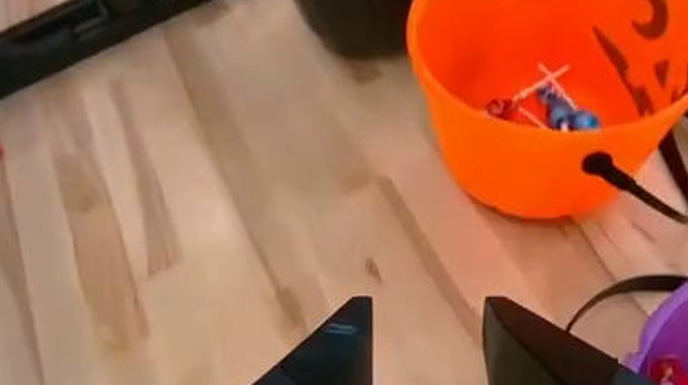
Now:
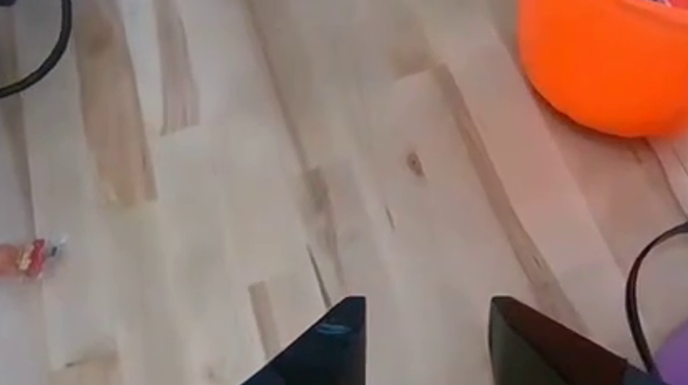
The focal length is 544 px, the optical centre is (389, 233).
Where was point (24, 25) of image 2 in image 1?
[19, 197]
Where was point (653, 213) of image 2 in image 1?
[586, 279]
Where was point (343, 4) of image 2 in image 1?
[293, 137]
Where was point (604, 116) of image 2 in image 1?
[523, 206]
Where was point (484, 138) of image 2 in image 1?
[429, 236]
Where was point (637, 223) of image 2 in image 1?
[573, 291]
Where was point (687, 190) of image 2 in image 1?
[612, 255]
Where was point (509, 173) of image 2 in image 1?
[455, 264]
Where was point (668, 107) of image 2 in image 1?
[571, 193]
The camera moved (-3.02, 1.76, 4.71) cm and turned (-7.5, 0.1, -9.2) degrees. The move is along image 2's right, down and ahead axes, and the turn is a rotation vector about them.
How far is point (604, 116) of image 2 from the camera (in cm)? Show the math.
In image 1: (523, 206)
Lens distortion: small
With the camera's turn undone = (523, 206) rotated by (7.5, -0.1, 9.2) degrees = (532, 156)
Parallax in x = 532 - 604 = -72 px
Pixels from centre = 532 - 389 = 143 px
Depth = (focal length * move right - pixels from centre * move ahead) / parallax = (544 * (-3.02) - 143 * 4.71) / (-72) = (-1642.88 - 673.53) / (-72) = -2316.41 / (-72) = 32.2 cm
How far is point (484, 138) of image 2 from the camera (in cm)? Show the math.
In image 1: (429, 236)
Lens distortion: small
With the camera's turn undone = (429, 236) rotated by (7.5, -0.1, 9.2) degrees = (433, 171)
Parallax in x = 433 - 484 = -51 px
Pixels from centre = 433 - 389 = 44 px
Depth = (focal length * move right - pixels from centre * move ahead) / parallax = (544 * (-3.02) - 44 * 4.71) / (-51) = (-1642.88 - 207.24) / (-51) = -1850.12 / (-51) = 36.3 cm
